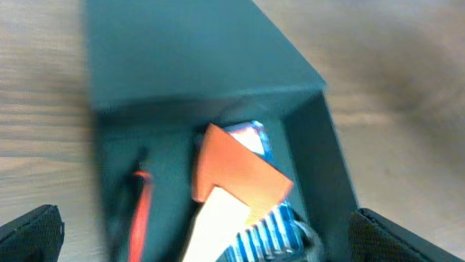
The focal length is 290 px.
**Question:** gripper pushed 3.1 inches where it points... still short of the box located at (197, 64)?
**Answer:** Yes

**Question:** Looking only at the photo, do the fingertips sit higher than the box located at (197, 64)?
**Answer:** No

